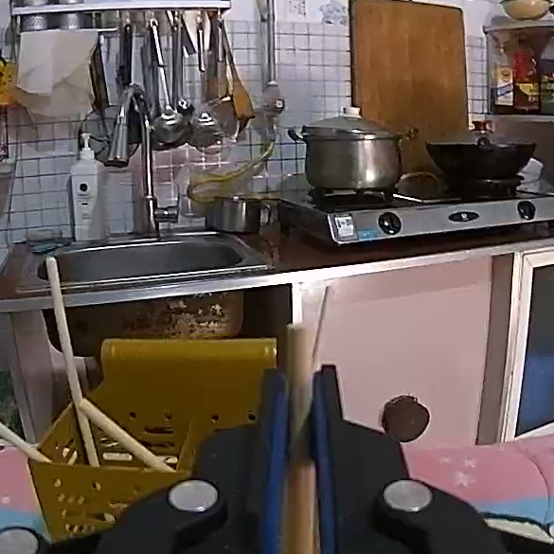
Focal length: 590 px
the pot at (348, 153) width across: 0.230 metres
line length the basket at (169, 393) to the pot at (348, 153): 1.102 metres
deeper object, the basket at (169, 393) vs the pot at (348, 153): the pot
